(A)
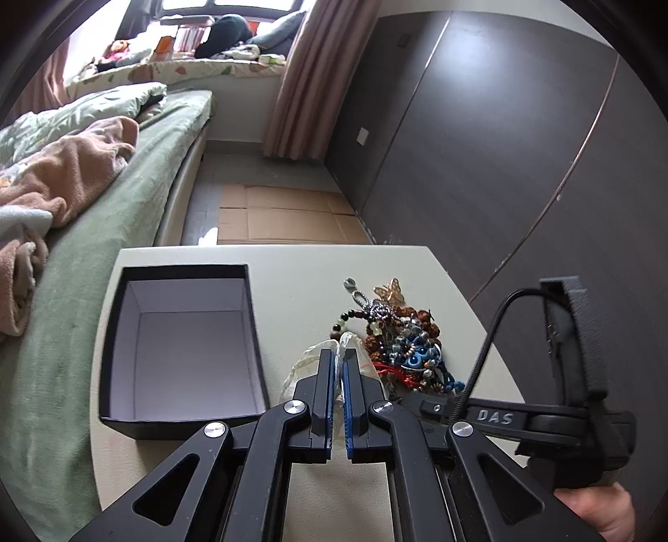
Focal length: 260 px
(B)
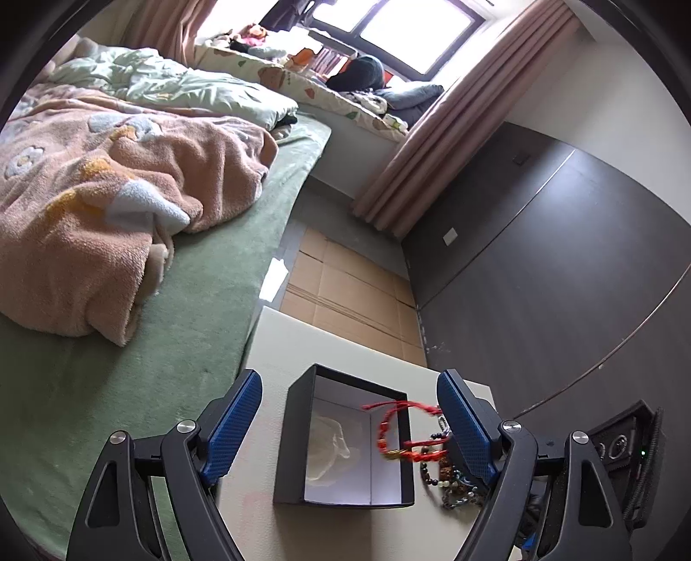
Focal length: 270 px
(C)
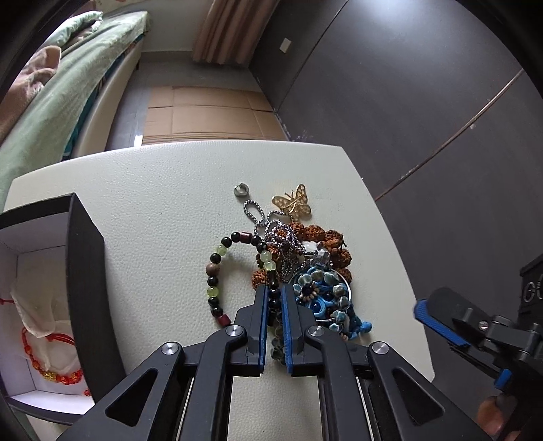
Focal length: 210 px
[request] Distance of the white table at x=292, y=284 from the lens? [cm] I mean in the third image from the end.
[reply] 26.9
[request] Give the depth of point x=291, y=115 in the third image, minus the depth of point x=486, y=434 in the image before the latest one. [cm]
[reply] 85.0
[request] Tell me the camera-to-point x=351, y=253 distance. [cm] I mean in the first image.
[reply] 33.2
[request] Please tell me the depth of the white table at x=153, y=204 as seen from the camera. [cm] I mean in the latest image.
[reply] 14.5
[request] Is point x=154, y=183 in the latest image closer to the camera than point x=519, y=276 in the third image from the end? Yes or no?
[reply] yes
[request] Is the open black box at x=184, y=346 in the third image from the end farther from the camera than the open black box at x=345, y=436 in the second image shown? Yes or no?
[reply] no
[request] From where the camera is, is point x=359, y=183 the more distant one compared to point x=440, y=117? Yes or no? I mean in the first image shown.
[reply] yes
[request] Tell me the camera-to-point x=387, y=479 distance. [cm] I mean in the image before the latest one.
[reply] 20.8
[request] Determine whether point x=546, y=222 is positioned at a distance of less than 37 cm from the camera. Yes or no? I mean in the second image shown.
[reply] no
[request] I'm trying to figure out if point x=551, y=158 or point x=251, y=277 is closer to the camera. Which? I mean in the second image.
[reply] point x=251, y=277
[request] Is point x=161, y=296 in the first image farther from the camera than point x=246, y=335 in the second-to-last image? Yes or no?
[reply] no
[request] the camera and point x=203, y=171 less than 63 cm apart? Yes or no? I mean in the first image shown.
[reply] no
